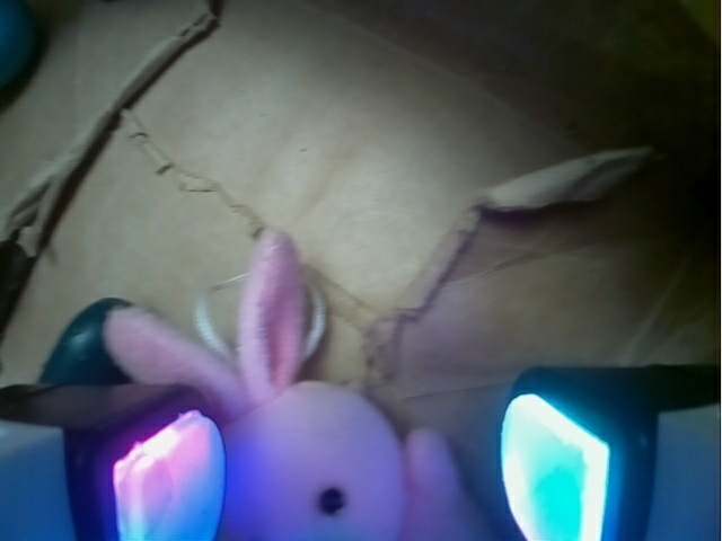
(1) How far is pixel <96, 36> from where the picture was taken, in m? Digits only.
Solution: 0.119
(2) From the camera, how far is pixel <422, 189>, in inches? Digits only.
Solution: 3.7
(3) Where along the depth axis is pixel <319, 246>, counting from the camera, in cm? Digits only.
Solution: 9.7
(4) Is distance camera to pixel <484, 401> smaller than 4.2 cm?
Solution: No
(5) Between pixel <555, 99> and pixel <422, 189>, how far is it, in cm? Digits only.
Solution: 3.9
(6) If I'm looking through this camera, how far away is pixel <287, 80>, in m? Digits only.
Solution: 0.103
